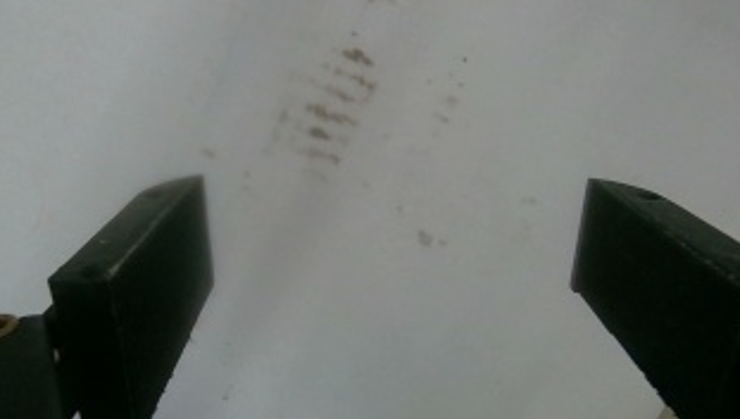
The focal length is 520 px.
### camera to pixel 527,289 distance pls
[metres] A rough figure will do. Leave out the unit.
0.29

### camera to pixel 724,224 distance pls
[metres] A rough figure will do. Leave out the unit.
0.28

### camera to pixel 277,84 distance pls
[metres] A rough figure will do. Leave out the unit.
0.27

### camera to pixel 679,322 distance pls
[metres] A rough figure will do. Leave out the unit.
0.08

### camera to pixel 310,220 distance pls
[metres] A rough figure will do. Leave out the unit.
0.28

